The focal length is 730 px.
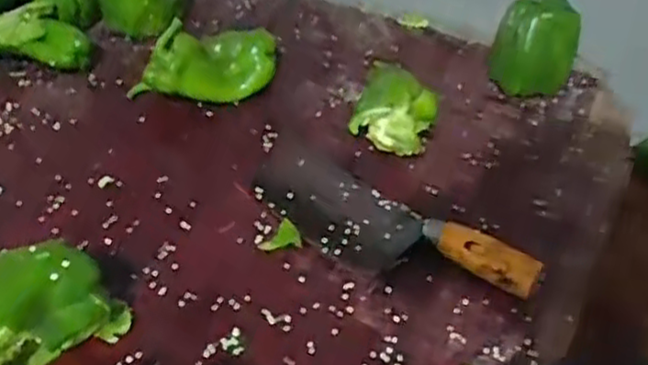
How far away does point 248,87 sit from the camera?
0.708 m

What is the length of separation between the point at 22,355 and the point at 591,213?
0.465 m

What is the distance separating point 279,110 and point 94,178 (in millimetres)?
186

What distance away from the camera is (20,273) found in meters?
0.469

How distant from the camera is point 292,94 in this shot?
72.8 cm

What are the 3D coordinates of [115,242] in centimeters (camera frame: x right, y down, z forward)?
(-17.0, 4.9, 59.5)

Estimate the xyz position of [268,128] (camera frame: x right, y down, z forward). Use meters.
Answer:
(-0.053, -0.052, 0.696)

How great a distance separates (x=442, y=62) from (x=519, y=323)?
36.7cm

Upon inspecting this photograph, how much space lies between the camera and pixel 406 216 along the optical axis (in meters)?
0.609

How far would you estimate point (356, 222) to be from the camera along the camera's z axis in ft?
2.011

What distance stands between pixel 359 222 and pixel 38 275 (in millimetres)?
258

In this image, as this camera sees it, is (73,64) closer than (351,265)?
No

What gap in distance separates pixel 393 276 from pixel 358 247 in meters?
0.036

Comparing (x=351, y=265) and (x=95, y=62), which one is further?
(x=95, y=62)

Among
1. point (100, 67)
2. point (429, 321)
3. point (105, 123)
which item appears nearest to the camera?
point (429, 321)

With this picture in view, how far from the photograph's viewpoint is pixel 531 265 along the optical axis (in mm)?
564

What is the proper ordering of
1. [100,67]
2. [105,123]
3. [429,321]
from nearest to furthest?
[429,321], [105,123], [100,67]

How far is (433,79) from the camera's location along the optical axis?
88.3 cm

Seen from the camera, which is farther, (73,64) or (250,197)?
(73,64)

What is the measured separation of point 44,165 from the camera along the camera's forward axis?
657 mm

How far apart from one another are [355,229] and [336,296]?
63mm

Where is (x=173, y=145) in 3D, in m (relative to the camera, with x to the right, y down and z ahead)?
(-0.140, -0.034, 0.680)

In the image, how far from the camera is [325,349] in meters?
0.530
